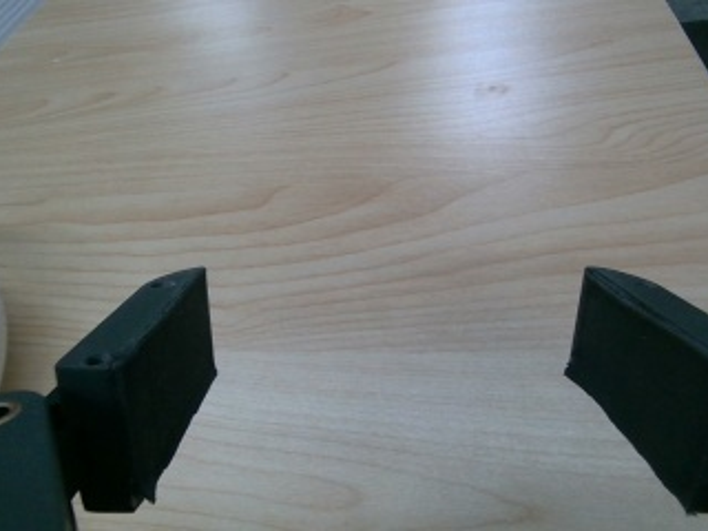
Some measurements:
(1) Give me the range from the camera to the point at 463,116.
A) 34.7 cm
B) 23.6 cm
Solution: B)
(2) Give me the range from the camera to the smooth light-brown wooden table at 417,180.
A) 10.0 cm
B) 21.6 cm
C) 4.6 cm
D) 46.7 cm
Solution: B)
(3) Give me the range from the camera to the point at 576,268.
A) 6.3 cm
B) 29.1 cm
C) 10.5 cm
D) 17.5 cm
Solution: D)
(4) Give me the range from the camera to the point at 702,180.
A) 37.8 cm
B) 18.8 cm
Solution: B)
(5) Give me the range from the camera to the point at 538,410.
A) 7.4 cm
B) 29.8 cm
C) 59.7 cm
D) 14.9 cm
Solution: D)
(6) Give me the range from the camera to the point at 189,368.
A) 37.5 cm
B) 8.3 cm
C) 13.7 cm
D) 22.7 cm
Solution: B)
